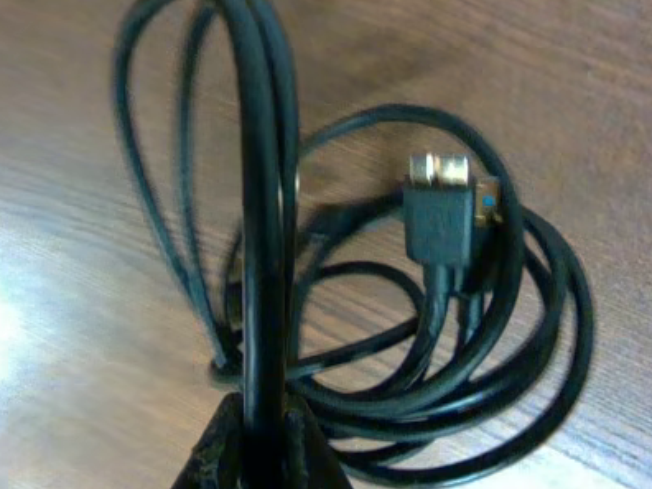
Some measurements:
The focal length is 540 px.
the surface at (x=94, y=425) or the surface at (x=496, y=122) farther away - The surface at (x=94, y=425)
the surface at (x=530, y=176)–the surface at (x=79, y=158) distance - 24.1 cm
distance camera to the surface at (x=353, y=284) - 28.4 cm
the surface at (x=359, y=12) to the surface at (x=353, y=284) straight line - 13.7 cm
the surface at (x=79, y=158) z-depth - 29.5 cm
